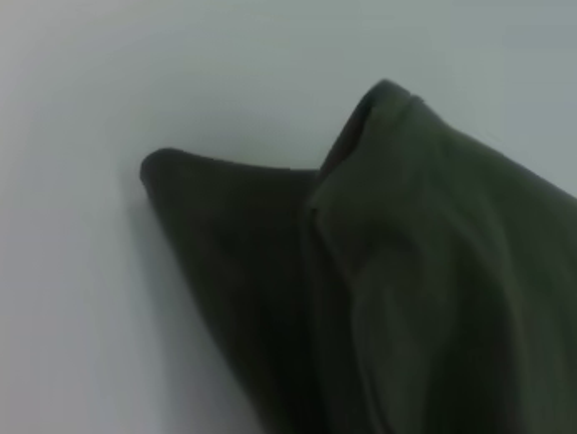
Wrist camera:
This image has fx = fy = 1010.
Query: Are the camera and pixel 115,314 more than 150 mm apart? Return JSON.
Result: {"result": true}
Query: From the camera's point of view, is pixel 477,24 or pixel 129,126 farther away? Return JSON.
Result: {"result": "pixel 477,24"}
Query: Straight-line distance, pixel 129,126 to pixel 125,331 (millimeters)? Return JSON.
Result: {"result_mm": 54}
Query: Is pixel 39,64 nearer to the camera than pixel 444,57, or the other way round? Return JSON.
Result: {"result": "pixel 39,64"}
Query: How far into the scene is pixel 125,331, counting from the camera (millimeters)? Return JSON.
Result: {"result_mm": 226}
Query: Tell me the distance between the camera and pixel 147,336. Answer in millimeters. Return JSON.
Result: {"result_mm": 228}
